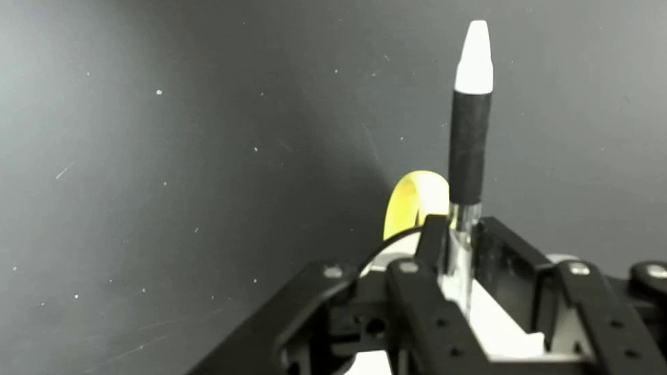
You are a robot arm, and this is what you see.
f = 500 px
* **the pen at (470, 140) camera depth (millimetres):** 144
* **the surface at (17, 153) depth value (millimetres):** 258
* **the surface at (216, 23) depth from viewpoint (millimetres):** 296
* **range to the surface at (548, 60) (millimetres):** 336
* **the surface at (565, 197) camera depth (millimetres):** 309
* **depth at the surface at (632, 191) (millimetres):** 320
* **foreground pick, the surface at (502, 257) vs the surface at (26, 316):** surface at (502, 257)
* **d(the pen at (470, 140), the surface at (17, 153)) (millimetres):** 225
